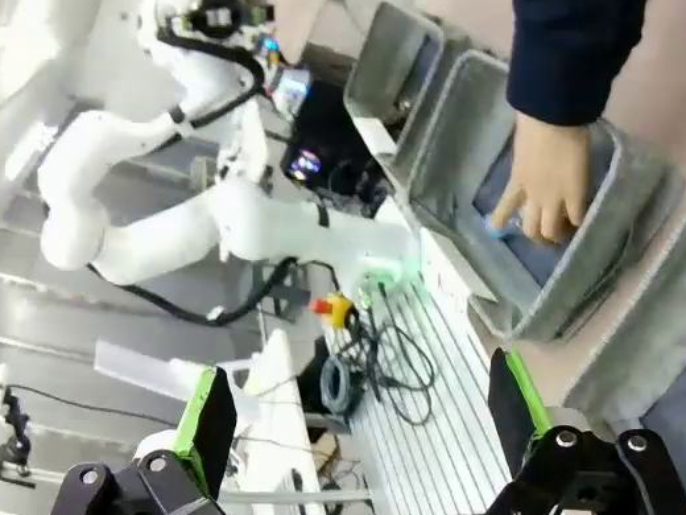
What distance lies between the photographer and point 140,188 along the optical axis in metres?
4.587

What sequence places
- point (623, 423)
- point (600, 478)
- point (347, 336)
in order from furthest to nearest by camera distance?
point (347, 336) → point (623, 423) → point (600, 478)

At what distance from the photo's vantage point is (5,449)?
21.86 inches

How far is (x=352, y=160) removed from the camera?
96.89 inches

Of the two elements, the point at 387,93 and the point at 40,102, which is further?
the point at 40,102

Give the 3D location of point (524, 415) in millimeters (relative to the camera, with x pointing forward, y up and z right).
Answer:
(110, -39, 45)

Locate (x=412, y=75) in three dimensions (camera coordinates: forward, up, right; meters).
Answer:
(0.848, 0.338, 0.129)

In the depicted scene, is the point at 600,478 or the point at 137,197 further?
the point at 137,197

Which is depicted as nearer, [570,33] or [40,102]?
[570,33]

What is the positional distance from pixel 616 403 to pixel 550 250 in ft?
0.638

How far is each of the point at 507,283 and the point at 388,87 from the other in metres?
0.495

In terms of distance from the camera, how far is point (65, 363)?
2.660m

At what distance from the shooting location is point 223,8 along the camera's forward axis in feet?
2.014

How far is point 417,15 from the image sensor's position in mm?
687

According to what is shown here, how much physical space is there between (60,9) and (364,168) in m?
2.814

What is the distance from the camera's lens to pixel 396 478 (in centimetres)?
86.9

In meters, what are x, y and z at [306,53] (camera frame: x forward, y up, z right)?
(1.772, 0.800, -0.143)

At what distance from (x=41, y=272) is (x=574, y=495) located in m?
3.608

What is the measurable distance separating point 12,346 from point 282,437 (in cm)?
236.3

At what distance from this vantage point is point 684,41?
36.6 centimetres

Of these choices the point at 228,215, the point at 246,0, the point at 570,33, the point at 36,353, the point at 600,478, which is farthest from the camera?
the point at 36,353

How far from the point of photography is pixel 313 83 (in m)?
1.664

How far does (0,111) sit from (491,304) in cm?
331.7
